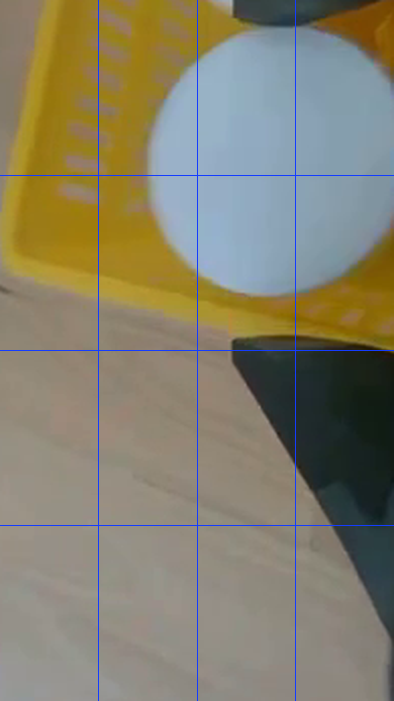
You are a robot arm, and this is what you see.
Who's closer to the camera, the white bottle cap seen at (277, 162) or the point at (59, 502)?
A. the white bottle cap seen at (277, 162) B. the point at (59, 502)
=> A
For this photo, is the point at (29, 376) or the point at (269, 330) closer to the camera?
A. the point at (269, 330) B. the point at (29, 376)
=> A
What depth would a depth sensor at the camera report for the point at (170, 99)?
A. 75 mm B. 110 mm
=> B
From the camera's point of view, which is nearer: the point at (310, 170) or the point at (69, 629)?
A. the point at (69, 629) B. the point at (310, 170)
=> B
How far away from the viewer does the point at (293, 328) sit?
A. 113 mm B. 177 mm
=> A
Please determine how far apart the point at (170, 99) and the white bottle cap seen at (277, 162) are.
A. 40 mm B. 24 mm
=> B
